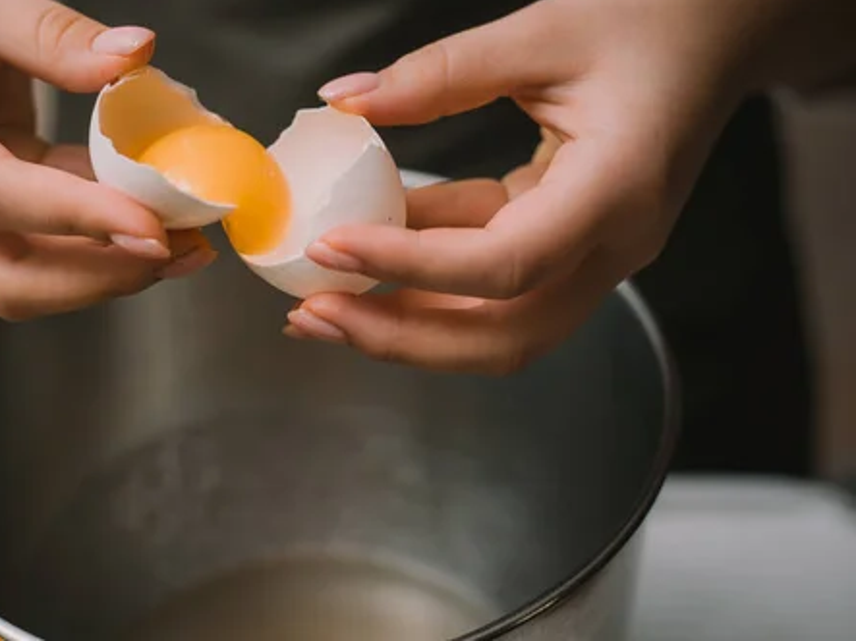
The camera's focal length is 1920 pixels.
1. Depth to the cracked egg located at (248,176), please. Use centimeters. No need to be exact. Write numbers in words.
Forty-seven centimetres
2. Along the viewing direction, how far away is the egg yolk located at (227,180), in centimeters? No need to be exact. Write numbers in words.
Forty-six centimetres
3. What's the depth to the eggshell half located at (329,197), in centimeters? No need to be exact. Write numbers in words.
Forty-six centimetres
4. Estimate the distance from the camera to the spot at pixel (582,526). Use centimeters. No need to be exact. Write numbers in words.
Fifty-three centimetres
5. In terms of depth, which comes first from the camera: the spot at pixel (66,333) or the spot at pixel (466,278)?
The spot at pixel (466,278)
6. Next, the distance between the eggshell half located at (329,197) and the cracked egg located at (248,176). Use centimeters. No need to be exact. Write numbers in words.
Two centimetres
7. Camera-to-spot at pixel (702,504) range, in centimeters? No need to be exact. Write numbers in words.
Sixty centimetres
8. Can you measure the egg yolk located at (227,180) to the spot at pixel (466,278), in centimeters? No need to be exact. Write numbers in words.
Six centimetres
